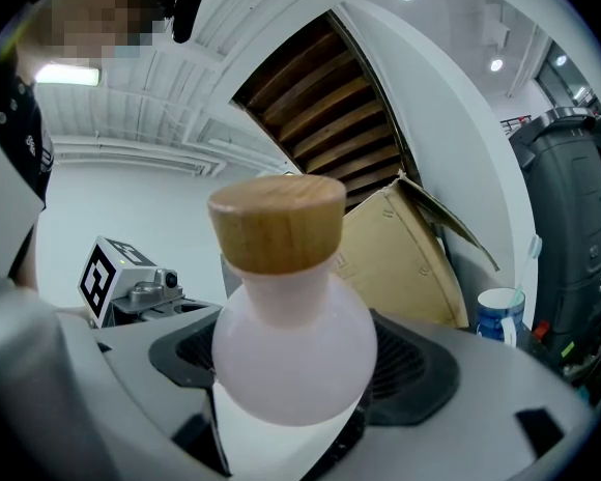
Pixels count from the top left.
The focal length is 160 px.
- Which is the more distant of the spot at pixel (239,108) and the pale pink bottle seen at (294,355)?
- The spot at pixel (239,108) is deeper.
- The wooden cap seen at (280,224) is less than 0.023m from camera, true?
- no
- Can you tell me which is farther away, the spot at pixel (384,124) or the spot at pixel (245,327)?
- The spot at pixel (384,124) is deeper.
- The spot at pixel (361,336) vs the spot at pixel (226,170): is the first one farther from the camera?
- no
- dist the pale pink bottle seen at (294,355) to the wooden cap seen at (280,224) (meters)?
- approx 0.06m
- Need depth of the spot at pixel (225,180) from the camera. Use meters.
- Around 2.52m.
